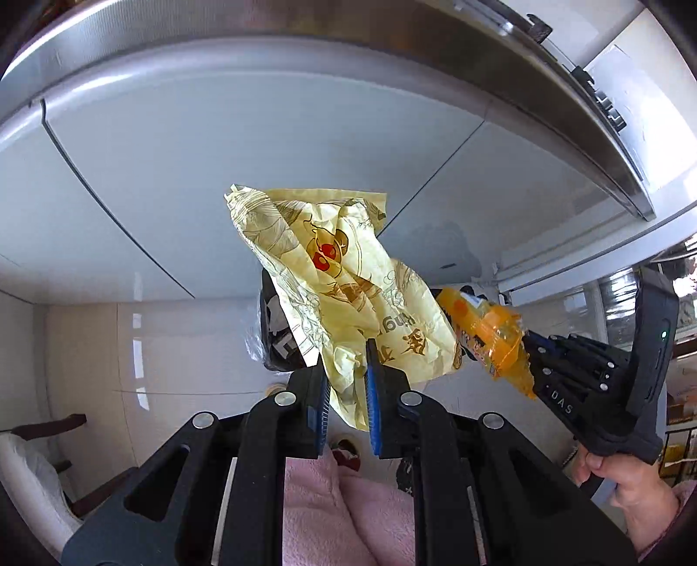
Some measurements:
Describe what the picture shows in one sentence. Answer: A black gripper holds a crumpled pale yellow printed bag above a dark bin on a tiled floor in front of glossy pale cabinets, while a second hand-held gripper on the right holds an orange wrapper.
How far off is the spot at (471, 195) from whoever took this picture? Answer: 32.2 cm.
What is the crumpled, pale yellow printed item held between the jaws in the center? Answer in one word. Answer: Bag
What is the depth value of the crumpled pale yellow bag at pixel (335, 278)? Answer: 12.7 cm.
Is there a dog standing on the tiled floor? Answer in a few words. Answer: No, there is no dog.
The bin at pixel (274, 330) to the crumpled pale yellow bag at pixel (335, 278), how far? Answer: 45.6 cm.
